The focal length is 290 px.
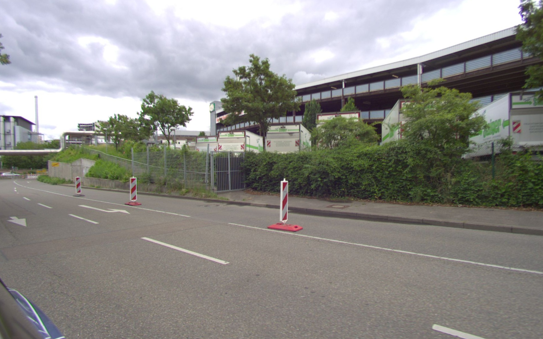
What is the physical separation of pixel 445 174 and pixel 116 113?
165 feet

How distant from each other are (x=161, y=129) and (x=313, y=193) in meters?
21.4

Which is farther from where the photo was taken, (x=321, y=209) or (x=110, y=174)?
(x=110, y=174)

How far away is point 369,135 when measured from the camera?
14.3 metres

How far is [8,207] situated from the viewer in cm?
1231

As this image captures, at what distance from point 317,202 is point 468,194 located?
17.3 feet

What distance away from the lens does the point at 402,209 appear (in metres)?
9.70

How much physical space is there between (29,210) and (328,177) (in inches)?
479

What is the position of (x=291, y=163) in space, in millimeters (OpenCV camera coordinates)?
(998, -289, 14825)

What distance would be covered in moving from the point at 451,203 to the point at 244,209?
24.3 ft

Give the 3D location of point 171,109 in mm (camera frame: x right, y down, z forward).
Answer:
(-9807, -5782, 28505)

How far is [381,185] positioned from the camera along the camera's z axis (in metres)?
12.3

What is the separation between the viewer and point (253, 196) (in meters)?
14.6

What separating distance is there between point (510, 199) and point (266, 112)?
36.4ft

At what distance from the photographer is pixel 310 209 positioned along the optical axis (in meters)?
10.9

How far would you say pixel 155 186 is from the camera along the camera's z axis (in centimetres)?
1995

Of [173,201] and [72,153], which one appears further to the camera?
[72,153]

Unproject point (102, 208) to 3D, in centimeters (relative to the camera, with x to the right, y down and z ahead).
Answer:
(-665, 149, 1138)

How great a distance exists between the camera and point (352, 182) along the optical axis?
13.0 meters

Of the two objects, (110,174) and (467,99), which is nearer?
(467,99)

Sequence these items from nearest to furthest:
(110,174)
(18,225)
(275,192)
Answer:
1. (18,225)
2. (275,192)
3. (110,174)

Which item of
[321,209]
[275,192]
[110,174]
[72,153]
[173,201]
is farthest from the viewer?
[72,153]

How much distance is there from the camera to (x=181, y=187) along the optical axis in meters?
17.8
